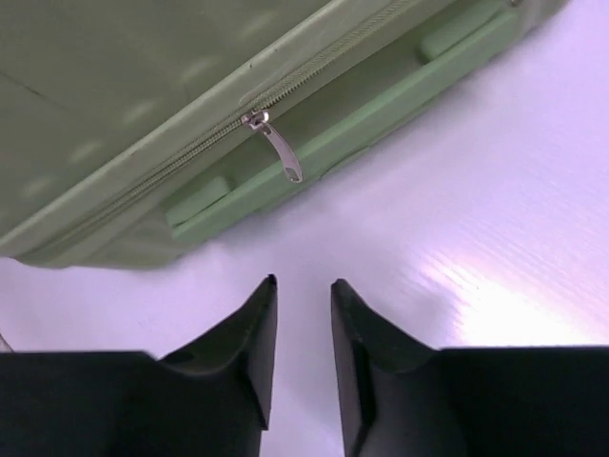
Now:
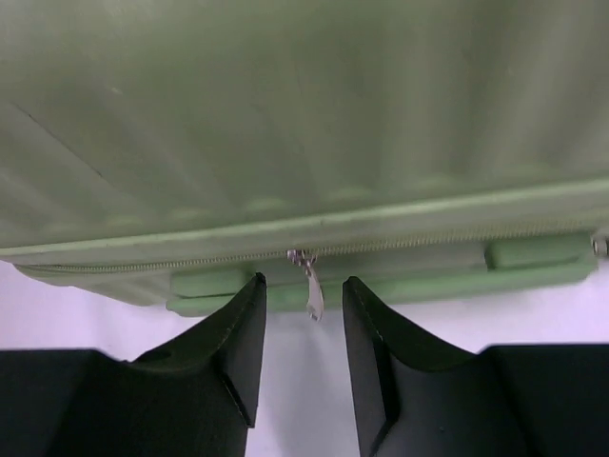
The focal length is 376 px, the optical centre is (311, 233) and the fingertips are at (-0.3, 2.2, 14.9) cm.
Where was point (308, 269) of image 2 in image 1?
[265, 126]
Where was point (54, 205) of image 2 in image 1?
[21, 157]
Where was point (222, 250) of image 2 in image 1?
[184, 141]
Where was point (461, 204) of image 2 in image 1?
out of view
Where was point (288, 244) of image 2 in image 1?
[235, 105]
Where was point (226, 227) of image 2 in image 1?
[177, 113]
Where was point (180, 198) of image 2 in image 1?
[122, 95]
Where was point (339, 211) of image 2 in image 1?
[261, 48]
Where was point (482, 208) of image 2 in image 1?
out of view
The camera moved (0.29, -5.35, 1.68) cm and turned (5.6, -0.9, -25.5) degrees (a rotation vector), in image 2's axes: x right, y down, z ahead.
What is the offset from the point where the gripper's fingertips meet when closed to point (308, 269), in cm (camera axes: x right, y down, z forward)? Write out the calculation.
Same point in image 1: (265, 126)
Lens distortion: small
Without the rotation = (265, 126) rotated by (-5.6, 0.9, 25.5) degrees = (313, 156)
Shift in y = 156 - 269 = -113 px
Pixels from centre = 156 - 233 = -77 px
Depth = (focal length × move down - pixels from centre × move ahead) / shift = (376 × (-5.35) - (-77) × 1.68) / (-113) = (-2011.6 - (-129.36)) / (-113) = -1882.24 / (-113) = 16.7 cm
Right of the camera = (x - centre x) × depth / focal length = (308 - 311) × 16.7 / 376 = -0.1 cm
Down from the camera = (y - centre y) × depth / focal length = (269 - 233) × 16.7 / 376 = 1.6 cm
From the fingertips = (right, down, depth) - fingertips = (-0.1, 1.6, 16.7) - (-0.3, 2.2, 14.9) = (0.2, -0.6, 1.8) cm
Would closing now pinch that exact spot? no
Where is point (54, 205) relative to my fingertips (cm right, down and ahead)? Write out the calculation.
Same point in image 1: (21, 157)
Lens distortion: small
Without the rotation = (21, 157) rotated by (-5.6, 0.9, 25.5) degrees = (89, 83)
Shift in y = 83 - 205 = -122 px
Pixels from centre = 83 - 233 = -150 px
Depth = (focal length × move down - pixels from centre × move ahead) / shift = (376 × (-5.35) - (-150) × 1.68) / (-122) = (-2011.6 - (-252)) / (-122) = -1759.6 / (-122) = 14.4 cm
Right of the camera ≈ -10.0 cm
Down from the camera ≈ -1.1 cm
From the fingertips = (right, down, depth) - fingertips = (-10.0, -1.1, 14.4) - (-0.3, 2.2, 14.9) = (-9.7, -3.3, -0.5) cm
Would closing now pinch that exact spot? no
